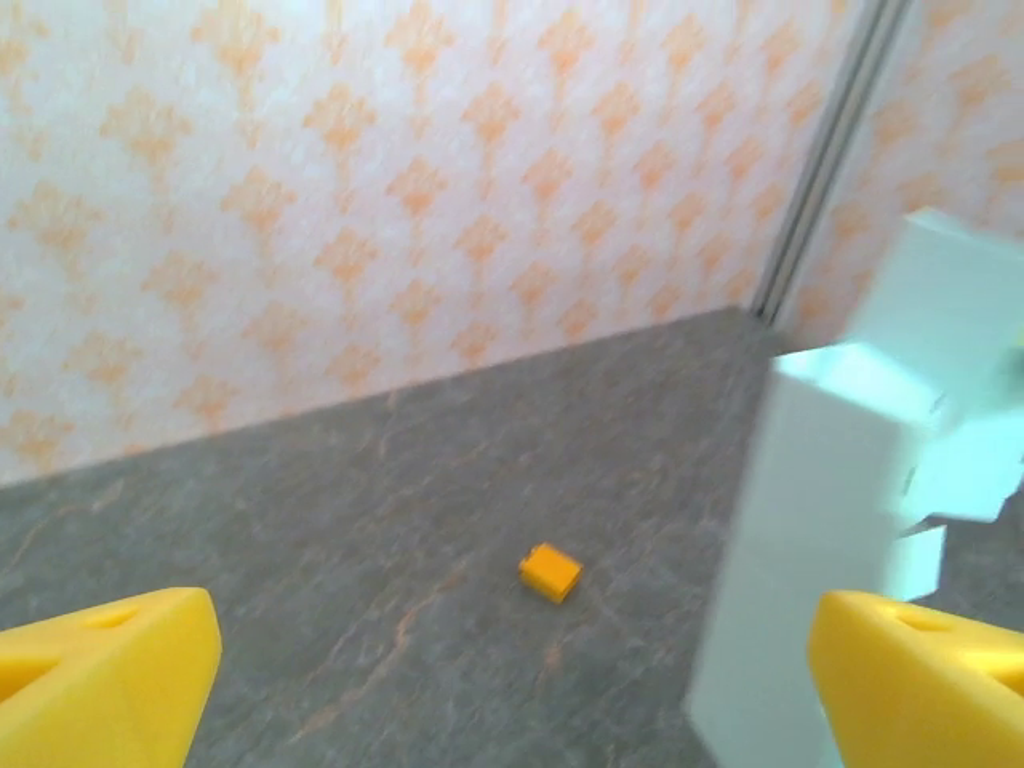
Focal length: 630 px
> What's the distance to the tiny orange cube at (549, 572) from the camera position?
about 0.506 m
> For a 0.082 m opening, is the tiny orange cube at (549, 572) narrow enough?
yes
